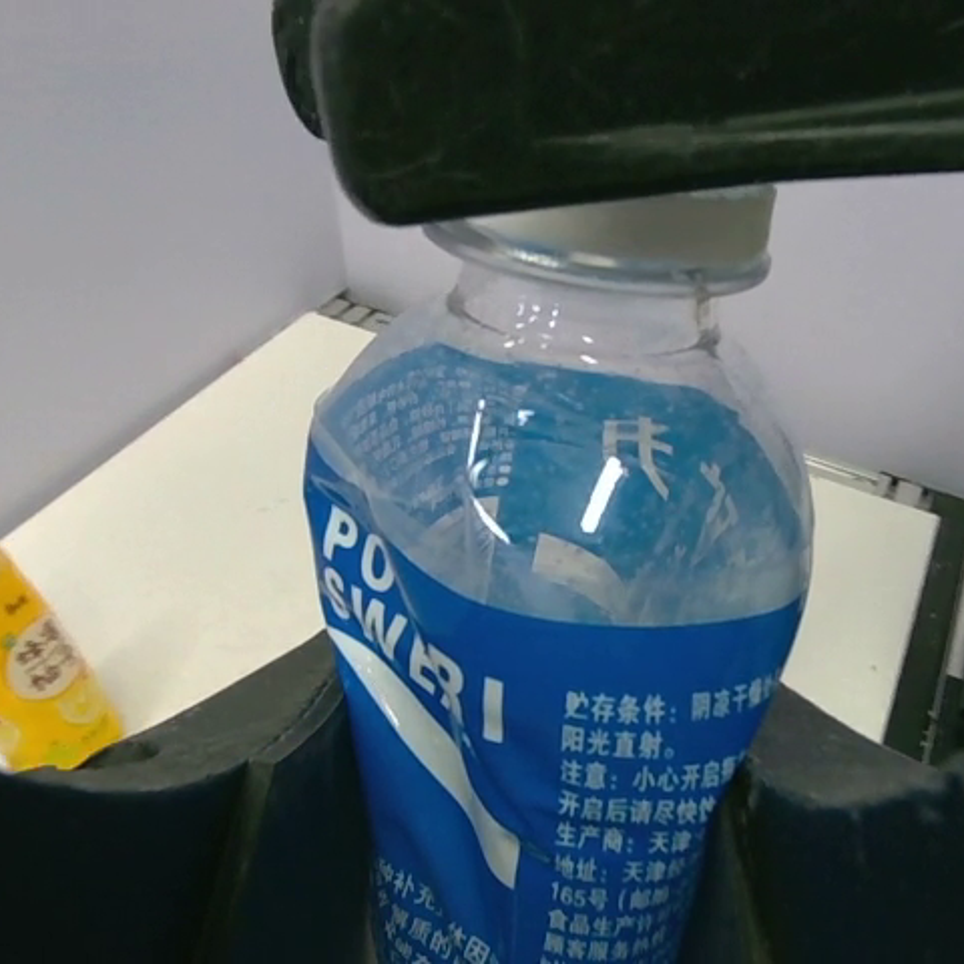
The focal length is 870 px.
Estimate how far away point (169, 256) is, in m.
0.787
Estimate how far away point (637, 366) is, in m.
0.075
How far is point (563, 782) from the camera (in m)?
0.071
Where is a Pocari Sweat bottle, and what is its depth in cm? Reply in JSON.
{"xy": [559, 603], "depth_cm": 6.6}
